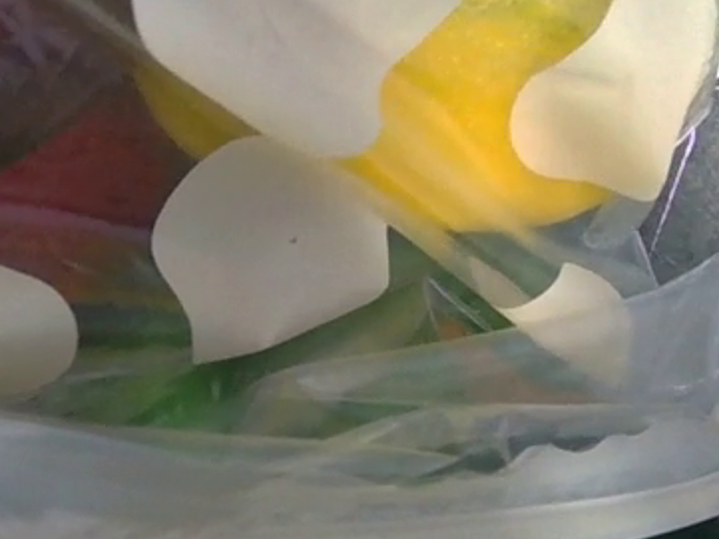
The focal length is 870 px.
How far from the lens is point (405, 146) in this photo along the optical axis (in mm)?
86

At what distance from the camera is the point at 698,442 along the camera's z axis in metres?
0.103

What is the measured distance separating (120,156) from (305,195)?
18 millimetres

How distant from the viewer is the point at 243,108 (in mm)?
80

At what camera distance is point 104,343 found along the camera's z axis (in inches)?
3.31

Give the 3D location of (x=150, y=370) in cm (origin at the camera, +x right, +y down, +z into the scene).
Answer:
(-2.2, 1.0, 8.7)

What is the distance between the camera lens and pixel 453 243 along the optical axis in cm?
9.4

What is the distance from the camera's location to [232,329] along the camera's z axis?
8.9 centimetres

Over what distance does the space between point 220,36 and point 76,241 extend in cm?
2.3

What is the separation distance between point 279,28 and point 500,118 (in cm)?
2.4

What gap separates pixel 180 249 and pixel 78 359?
15 mm

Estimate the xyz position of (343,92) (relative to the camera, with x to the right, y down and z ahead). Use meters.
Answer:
(-0.002, -0.017, 0.082)

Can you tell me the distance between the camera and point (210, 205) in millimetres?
83

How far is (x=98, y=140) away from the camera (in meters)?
0.077

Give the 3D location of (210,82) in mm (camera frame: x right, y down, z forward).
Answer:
(-14, -17, 78)

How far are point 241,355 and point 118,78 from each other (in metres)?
0.031

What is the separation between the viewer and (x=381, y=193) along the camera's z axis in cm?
8.8
